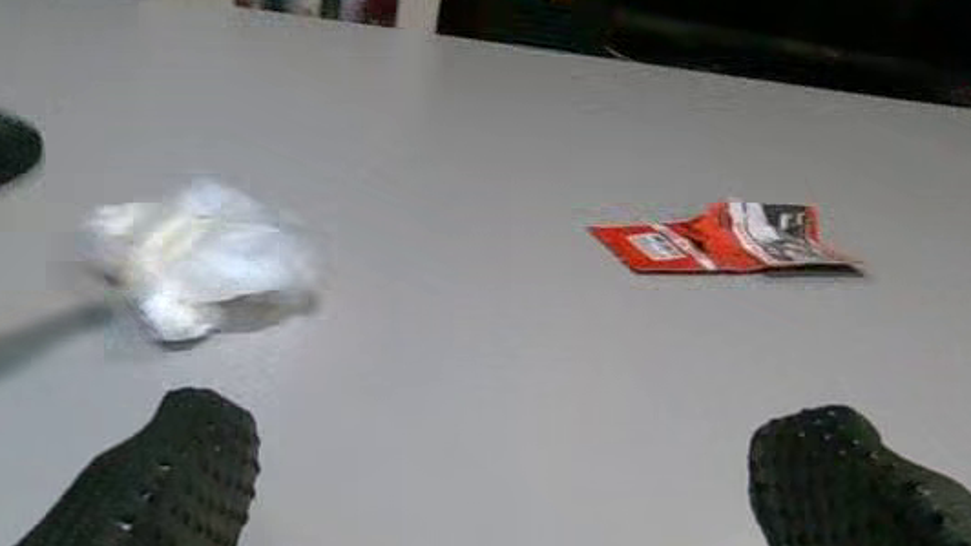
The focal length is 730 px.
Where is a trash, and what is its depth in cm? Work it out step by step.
Location: (196, 254)
Opposite edges: (181, 192), (219, 327)
Size in the image = √((219 − 181)² + (327 − 192)²) = 140 px
Physical size ≈ 4.8 cm
Distance from the camera = focal length × physical size / size in the image = 730 × 4.8 / 140 = 25.0 cm
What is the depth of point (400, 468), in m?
0.205
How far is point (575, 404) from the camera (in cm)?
24.5
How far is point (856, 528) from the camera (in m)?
0.078
